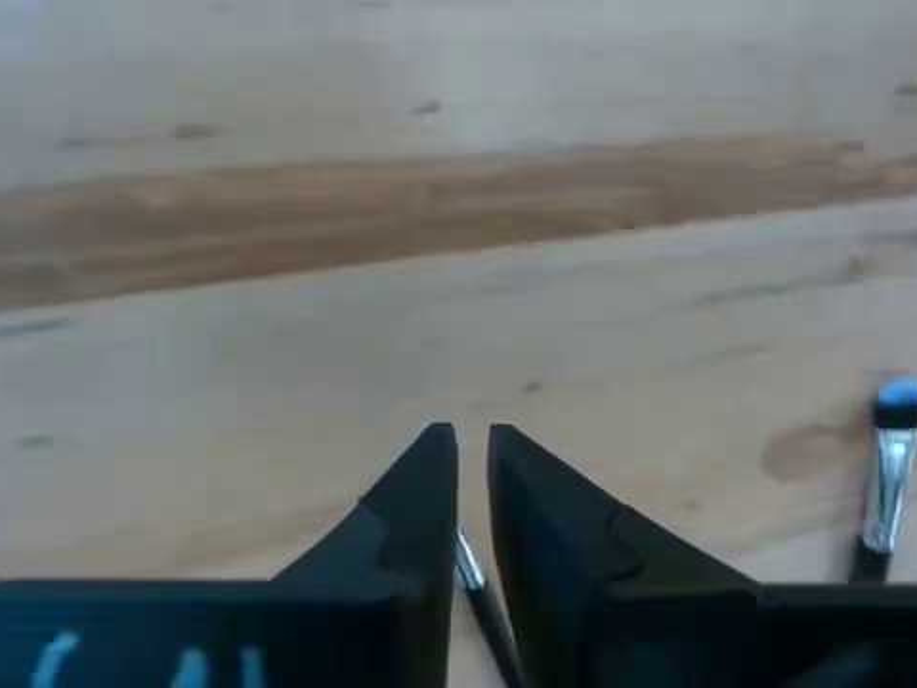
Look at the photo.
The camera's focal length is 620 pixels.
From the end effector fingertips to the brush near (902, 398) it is 12.3 cm.
